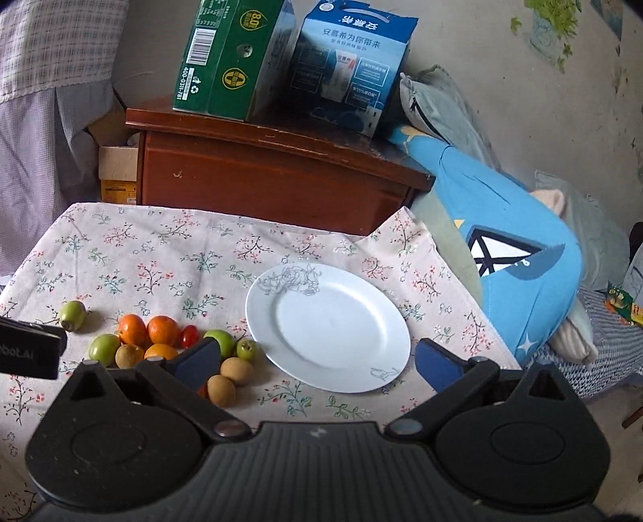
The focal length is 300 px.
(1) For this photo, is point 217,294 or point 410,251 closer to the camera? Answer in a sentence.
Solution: Point 217,294 is in front.
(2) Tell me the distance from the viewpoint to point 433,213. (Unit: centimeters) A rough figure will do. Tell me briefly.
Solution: Around 45 cm.
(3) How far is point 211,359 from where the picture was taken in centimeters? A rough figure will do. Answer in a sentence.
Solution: It's about 12 cm away.
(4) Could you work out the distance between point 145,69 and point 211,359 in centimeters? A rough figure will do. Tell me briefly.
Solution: Looks like 87 cm.
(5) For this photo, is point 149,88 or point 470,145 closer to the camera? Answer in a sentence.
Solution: The nearer one is point 470,145.
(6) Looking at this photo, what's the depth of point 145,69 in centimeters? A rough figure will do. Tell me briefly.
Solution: Around 58 cm.
